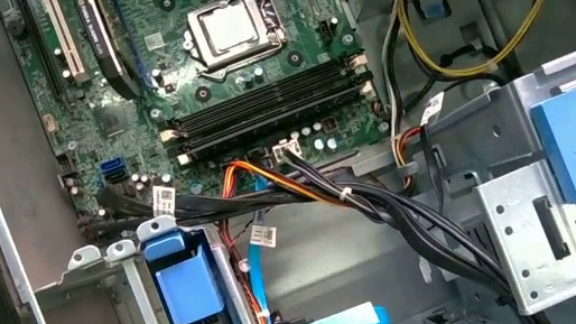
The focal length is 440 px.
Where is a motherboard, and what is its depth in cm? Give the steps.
Pixel: (173, 66)
Opposite edges: (32, 95), (340, 4)
Size in pixels = sqrt((340 - 32)^2 + (95 - 4)^2) = 321 px
Real size ≈ 24.4 cm
Depth = focal length * real size / size in pixels = 440 * 24.4 / 321 = 33.4 cm
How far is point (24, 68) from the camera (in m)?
0.331
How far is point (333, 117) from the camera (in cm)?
33.0
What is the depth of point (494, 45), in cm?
34.8
